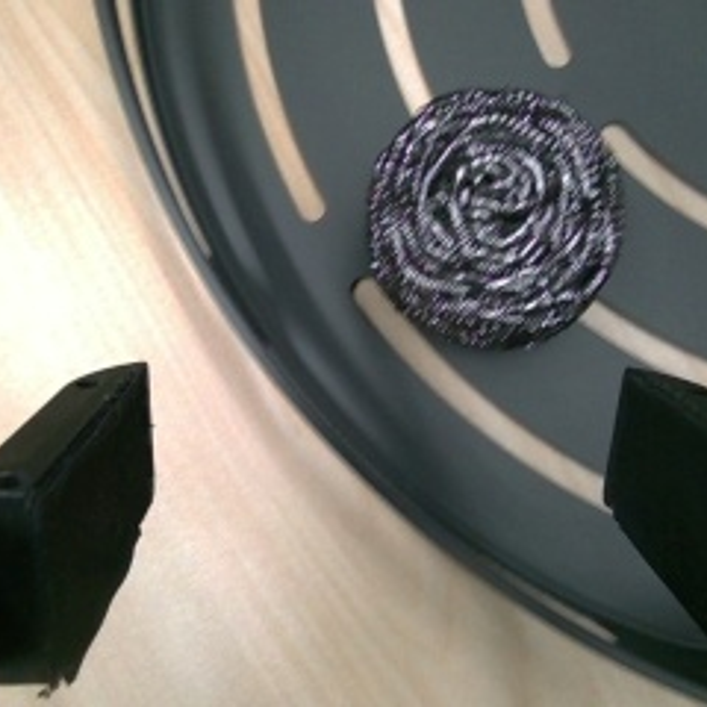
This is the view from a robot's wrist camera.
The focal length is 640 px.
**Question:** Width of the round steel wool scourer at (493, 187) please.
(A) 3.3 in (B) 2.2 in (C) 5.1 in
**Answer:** (B) 2.2 in

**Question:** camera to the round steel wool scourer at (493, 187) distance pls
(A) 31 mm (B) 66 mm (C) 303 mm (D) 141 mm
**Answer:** (D) 141 mm

